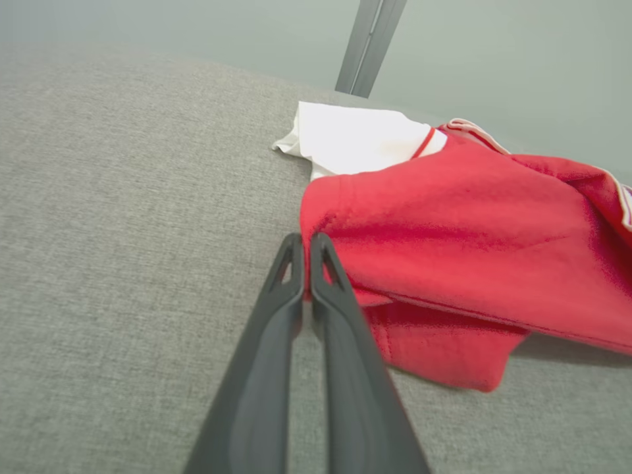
I need to know: is pixel (136, 37) nearer the camera than pixel (534, 257) is? Answer: no
I need to know: is pixel (475, 23) nearer the camera than pixel (191, 286) is? Answer: no
I need to know: is pixel (22, 136) nearer the camera than pixel (316, 98) is? Answer: yes
